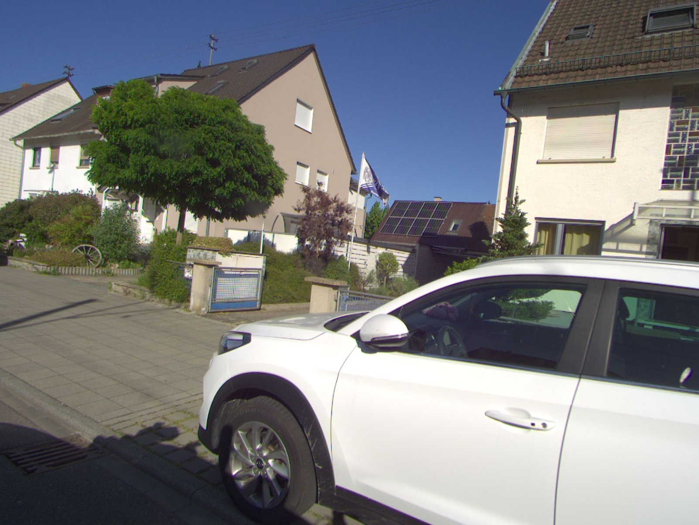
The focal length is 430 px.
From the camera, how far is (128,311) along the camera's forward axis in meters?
8.14

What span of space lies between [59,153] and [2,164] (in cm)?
1323

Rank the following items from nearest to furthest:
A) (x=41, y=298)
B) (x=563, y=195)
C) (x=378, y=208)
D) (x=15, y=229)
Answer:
1. (x=41, y=298)
2. (x=563, y=195)
3. (x=15, y=229)
4. (x=378, y=208)

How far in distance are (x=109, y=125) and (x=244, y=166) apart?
2722mm

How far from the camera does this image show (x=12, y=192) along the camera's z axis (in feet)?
110

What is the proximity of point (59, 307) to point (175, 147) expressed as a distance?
3.57 meters

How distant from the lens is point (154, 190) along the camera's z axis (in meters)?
9.72

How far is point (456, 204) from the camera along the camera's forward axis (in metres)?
29.7

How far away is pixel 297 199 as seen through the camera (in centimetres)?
2095

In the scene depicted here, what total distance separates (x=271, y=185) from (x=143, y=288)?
3599mm

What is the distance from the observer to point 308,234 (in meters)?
12.3

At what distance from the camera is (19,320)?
6803 mm

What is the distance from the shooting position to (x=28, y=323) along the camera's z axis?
263 inches

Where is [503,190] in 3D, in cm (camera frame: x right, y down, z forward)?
(406, -180, 1122)

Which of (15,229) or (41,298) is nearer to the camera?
(41,298)

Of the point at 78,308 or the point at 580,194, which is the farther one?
the point at 580,194

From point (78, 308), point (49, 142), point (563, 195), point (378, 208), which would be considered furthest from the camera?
point (378, 208)

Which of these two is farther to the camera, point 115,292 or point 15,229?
point 15,229

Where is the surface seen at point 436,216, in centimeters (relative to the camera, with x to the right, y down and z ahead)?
(594, -303, 2933)

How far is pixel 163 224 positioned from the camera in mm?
18669

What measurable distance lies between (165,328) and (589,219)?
31.1ft

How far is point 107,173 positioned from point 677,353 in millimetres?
10138

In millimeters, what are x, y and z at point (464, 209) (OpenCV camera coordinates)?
(7815, -3431, 28967)
